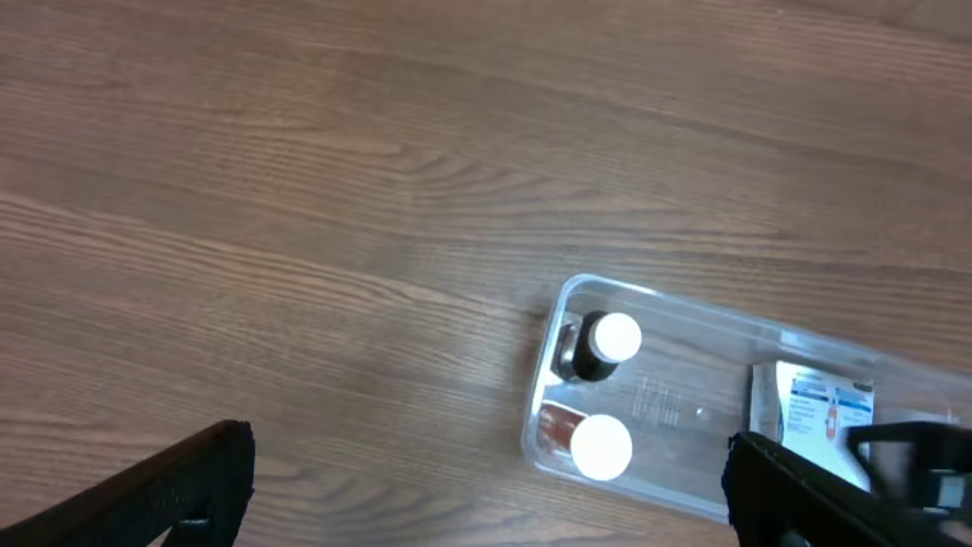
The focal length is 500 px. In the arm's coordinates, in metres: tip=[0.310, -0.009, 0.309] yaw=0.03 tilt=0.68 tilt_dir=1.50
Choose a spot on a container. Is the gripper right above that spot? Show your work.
Container: at (673, 392)
Going straight down, the gripper lands at: (451, 400)
Gap right in the image ≈ 0.188 m
Gap up in the image ≈ 0.007 m
Image right, in the arm's axes = (cos(yaw), sin(yaw)) = (cos(0.03), sin(0.03)) = (1.000, 0.030)
Image up, in the arm's axes = (-sin(yaw), cos(yaw)) = (-0.030, 1.000)
Move = gap right × image right + gap up × image up = 0.188 × (1.000, 0.030) + 0.007 × (-0.030, 1.000) = (0.188, 0.013) m
Target = tip + move = (0.310, -0.009) + (0.188, 0.013) = (0.498, 0.004) m
Length of the move = √(0.188² + 0.013²) = 0.188 m
Lined up (within 0.02 m)? 0.188 ≥ 0.02, so no
